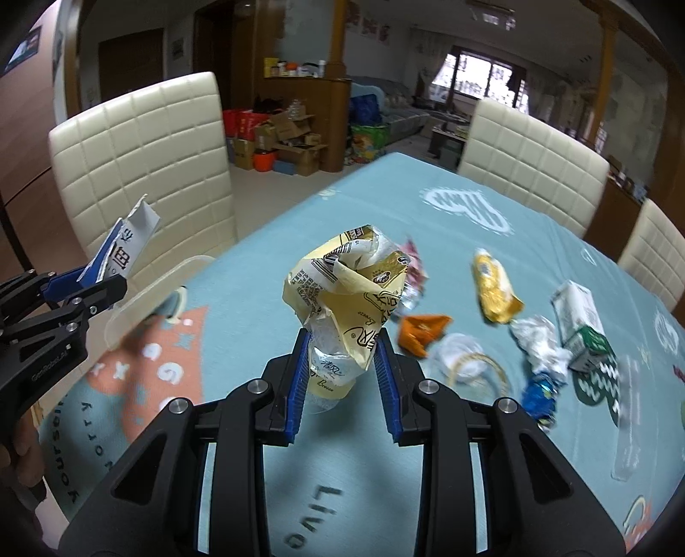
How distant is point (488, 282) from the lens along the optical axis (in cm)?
23.5

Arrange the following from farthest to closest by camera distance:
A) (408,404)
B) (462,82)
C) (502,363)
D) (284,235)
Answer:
(462,82), (284,235), (502,363), (408,404)

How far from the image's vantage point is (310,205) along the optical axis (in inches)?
13.39

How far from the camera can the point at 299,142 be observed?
201.0 centimetres

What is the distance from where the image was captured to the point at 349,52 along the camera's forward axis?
8.750 ft

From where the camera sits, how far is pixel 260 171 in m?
2.15

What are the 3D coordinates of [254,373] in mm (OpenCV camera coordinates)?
(-62, 70, 172)

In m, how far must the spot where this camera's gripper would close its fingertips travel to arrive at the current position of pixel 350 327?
0.03

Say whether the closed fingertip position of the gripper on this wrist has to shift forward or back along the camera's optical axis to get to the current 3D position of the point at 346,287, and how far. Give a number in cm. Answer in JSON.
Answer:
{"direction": "back", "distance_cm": 2.7}

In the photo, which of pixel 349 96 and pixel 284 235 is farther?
pixel 349 96

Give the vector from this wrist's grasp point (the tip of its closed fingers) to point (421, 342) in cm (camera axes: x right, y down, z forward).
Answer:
(5.9, 1.5, 6.0)

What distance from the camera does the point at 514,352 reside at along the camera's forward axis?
19.9 cm

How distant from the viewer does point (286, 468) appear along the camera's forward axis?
0.416 ft

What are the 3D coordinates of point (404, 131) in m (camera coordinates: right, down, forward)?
(0.862, -1.979, 3.189)

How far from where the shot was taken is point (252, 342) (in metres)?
0.19

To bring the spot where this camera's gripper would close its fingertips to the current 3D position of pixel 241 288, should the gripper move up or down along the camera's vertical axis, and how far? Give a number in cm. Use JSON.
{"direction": "up", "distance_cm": 2.5}

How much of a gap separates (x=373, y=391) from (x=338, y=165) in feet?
7.52

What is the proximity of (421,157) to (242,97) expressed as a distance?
2088 millimetres

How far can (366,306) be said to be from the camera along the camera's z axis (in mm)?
104

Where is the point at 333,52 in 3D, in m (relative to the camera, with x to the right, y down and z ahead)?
(-0.068, -1.786, 1.557)

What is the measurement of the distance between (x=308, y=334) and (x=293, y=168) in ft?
7.34

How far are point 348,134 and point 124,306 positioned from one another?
2.44 metres

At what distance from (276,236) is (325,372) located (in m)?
0.20

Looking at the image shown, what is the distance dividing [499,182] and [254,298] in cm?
61.7

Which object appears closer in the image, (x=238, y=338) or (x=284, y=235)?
(x=238, y=338)

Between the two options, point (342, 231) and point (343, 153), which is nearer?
point (342, 231)

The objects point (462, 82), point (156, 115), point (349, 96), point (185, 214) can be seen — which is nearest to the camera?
point (156, 115)
